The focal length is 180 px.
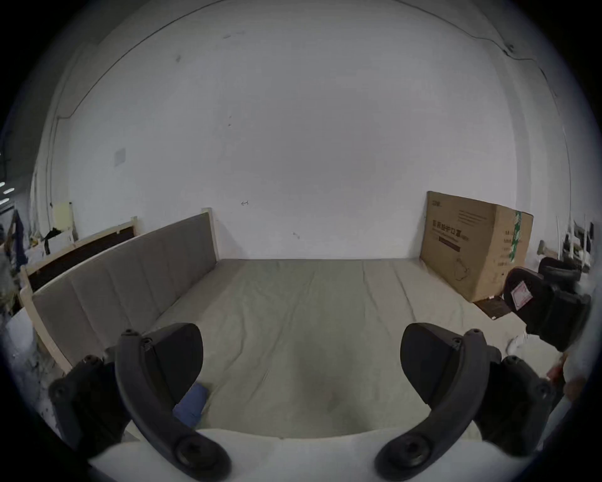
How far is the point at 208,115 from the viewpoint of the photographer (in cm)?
92.0

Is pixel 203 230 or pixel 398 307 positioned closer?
pixel 398 307

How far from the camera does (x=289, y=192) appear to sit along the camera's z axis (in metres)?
1.081

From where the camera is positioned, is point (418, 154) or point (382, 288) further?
point (418, 154)

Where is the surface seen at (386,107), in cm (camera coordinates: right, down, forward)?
(55.1, -87.1, 85.5)

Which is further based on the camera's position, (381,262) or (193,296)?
(381,262)

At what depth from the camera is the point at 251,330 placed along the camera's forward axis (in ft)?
1.901

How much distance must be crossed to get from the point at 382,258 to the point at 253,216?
93.8 centimetres

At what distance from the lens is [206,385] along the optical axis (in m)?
0.344

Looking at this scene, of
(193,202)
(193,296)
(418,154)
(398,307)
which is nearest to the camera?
(398,307)

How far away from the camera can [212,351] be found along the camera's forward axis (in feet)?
1.534

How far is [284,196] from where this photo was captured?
109.2 cm

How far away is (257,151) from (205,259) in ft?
2.470

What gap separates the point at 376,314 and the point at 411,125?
117.7cm

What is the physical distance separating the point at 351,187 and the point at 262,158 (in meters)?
0.579

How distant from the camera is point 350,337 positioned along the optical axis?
54.0cm

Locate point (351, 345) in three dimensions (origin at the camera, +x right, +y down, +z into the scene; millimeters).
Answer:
(162, 338, 506)

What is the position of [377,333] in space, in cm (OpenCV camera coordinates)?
(26.9, 32.4, 54.2)

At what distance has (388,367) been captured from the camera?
40.0cm

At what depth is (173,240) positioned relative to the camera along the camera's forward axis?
2.422 ft

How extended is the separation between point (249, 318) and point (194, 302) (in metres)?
0.312

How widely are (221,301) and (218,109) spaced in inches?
47.43

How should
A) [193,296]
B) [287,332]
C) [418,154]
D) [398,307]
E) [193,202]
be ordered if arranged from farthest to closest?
[193,202] → [418,154] → [193,296] → [398,307] → [287,332]
